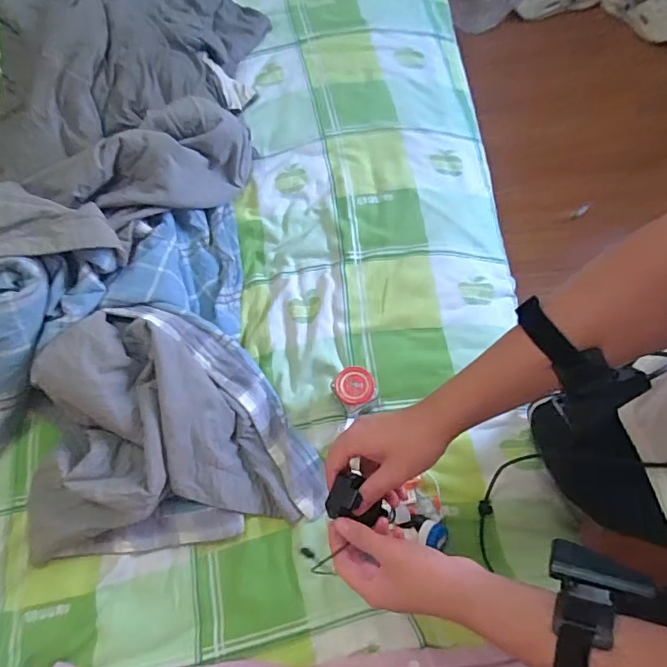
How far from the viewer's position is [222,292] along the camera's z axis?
0.90 m

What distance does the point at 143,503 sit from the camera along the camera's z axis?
0.67 m

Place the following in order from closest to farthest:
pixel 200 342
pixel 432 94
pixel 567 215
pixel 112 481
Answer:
pixel 112 481
pixel 200 342
pixel 432 94
pixel 567 215

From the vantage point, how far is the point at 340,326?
90.4cm

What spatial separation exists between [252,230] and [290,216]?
8.2cm

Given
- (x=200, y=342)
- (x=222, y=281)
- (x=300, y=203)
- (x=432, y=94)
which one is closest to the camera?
(x=200, y=342)

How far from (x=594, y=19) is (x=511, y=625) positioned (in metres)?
2.10

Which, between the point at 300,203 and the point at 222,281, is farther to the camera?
the point at 300,203

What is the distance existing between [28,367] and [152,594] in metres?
0.40

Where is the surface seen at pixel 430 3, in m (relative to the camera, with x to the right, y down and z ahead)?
(0.226, -0.821, 1.311)

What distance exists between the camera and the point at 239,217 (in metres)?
1.00

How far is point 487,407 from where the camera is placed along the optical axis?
0.46 m

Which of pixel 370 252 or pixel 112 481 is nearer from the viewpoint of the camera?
pixel 112 481

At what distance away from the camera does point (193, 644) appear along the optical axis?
2.240 ft

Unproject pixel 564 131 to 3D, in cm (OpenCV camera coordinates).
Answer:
(74.1, -66.6, 179.3)

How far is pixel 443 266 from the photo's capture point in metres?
0.96

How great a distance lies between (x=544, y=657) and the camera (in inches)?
14.72

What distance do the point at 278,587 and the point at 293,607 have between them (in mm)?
34

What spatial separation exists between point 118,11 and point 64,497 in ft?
3.22

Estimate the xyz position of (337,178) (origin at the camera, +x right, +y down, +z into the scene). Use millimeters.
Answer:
(-2, -317, 1044)

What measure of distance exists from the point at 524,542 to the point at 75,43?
1197 mm

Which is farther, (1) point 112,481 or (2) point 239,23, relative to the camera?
(2) point 239,23

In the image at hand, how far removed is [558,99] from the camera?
1.83 meters
